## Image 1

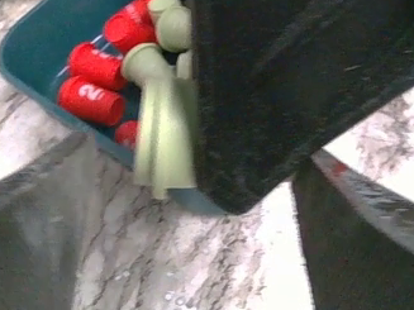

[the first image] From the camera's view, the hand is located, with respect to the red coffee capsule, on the right.
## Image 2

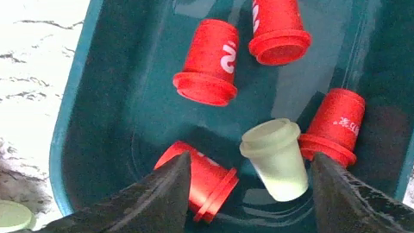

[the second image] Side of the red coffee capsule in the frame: right.
